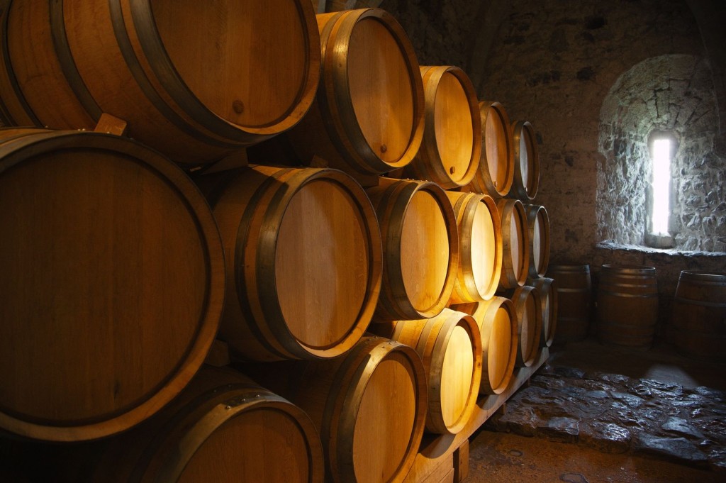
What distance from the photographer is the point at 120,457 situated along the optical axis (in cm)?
109

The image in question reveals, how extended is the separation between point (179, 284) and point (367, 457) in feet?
3.48

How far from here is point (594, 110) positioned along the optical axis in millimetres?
5941

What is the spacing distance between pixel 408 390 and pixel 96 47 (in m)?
1.66

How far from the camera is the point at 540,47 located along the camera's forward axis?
6121 millimetres

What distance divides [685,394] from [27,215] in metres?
4.94

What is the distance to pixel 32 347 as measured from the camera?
0.86 metres

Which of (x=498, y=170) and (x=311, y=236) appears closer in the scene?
(x=311, y=236)

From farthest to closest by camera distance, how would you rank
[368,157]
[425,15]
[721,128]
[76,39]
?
1. [721,128]
2. [425,15]
3. [368,157]
4. [76,39]

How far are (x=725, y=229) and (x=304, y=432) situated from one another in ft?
22.7

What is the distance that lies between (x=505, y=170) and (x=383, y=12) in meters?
1.99

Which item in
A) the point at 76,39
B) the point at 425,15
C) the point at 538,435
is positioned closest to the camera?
the point at 76,39

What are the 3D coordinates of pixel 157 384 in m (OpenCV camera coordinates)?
(-0.48, 0.33, 1.06)

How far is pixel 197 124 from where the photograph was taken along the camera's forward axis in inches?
45.6

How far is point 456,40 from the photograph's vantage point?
5.58 metres

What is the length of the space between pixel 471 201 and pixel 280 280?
5.46 ft

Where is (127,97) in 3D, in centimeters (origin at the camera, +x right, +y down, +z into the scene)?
(-56, -34, 109)

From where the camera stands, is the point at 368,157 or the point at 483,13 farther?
the point at 483,13

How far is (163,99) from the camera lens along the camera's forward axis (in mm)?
1084

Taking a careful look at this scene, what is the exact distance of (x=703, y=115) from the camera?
20.9 ft

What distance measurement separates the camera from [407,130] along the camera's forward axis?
208 centimetres

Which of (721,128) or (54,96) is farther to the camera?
(721,128)

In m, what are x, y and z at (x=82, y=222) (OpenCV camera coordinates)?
(-0.57, -0.04, 0.94)
